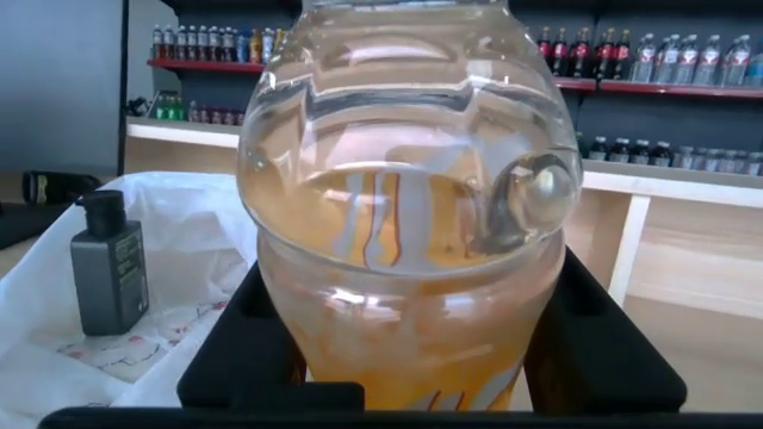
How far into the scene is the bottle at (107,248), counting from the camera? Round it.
14 inches
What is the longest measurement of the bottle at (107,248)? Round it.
6 inches
